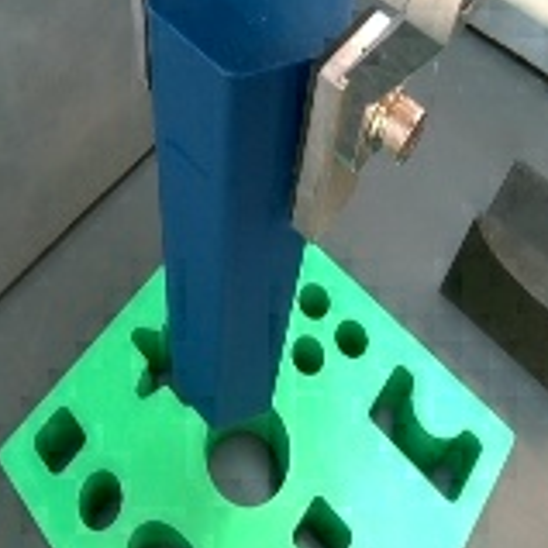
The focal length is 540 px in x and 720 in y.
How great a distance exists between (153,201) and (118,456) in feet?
0.637

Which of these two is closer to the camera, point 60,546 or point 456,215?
point 60,546

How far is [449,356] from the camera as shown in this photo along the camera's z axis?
17.06 inches

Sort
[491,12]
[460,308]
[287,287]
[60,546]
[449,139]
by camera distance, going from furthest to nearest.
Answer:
[491,12] > [449,139] > [460,308] > [60,546] > [287,287]

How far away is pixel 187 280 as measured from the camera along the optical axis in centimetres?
17.9

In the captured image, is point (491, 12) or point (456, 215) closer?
point (456, 215)

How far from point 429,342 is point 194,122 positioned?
1.118 feet

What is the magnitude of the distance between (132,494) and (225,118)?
244mm

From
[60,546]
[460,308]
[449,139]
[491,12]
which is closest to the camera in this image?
[60,546]

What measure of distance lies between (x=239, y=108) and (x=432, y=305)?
0.358m

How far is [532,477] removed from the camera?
40.1cm

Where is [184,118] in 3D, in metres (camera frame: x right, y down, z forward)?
(-0.023, -0.029, 0.134)

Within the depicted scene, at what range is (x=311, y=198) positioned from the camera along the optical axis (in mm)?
138

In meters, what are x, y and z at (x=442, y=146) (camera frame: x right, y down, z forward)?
(0.155, -0.089, 0.520)

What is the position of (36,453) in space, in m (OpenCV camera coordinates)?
(-0.146, 0.083, 0.321)

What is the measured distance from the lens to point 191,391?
9.08 inches

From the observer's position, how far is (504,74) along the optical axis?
56.6 centimetres

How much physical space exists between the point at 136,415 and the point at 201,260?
0.648 feet

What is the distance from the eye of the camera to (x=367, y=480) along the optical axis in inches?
13.31

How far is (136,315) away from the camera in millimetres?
364

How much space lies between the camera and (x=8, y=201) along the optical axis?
1.322 feet

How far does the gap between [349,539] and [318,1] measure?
10.30 inches

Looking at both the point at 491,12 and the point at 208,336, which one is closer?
the point at 208,336
